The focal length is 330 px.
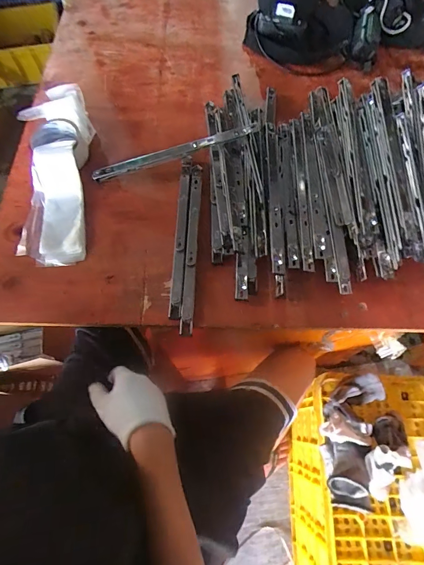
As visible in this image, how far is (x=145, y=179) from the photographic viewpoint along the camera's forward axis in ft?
1.96

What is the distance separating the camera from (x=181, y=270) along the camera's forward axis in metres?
0.53

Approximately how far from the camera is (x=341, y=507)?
69.0 cm

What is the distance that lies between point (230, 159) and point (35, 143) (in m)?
0.34

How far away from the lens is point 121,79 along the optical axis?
2.287 ft

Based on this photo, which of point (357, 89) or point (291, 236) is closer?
point (291, 236)

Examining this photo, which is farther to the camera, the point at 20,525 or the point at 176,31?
the point at 176,31

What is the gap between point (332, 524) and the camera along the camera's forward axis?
2.265 feet

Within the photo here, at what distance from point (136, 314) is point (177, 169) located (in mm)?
273

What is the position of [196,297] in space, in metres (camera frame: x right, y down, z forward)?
(-0.024, 0.023, 0.514)

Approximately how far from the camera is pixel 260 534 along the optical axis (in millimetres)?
934

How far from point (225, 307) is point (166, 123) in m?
0.42

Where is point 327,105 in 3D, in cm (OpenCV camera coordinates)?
(20.7, -31.7, 59.3)

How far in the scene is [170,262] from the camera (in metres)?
0.55

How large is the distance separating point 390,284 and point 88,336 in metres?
0.52

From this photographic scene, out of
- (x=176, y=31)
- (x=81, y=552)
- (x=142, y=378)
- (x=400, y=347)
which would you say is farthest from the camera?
(x=176, y=31)

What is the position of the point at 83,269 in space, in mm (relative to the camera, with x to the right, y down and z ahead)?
(-208, -21, 533)

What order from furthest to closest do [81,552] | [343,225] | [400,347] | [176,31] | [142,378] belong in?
[176,31], [400,347], [343,225], [142,378], [81,552]

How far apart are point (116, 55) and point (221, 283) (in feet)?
1.91

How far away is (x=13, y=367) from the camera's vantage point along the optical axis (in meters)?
0.63

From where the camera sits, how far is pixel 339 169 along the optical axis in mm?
540

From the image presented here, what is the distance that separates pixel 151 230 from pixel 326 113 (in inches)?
14.89

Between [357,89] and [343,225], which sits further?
[357,89]
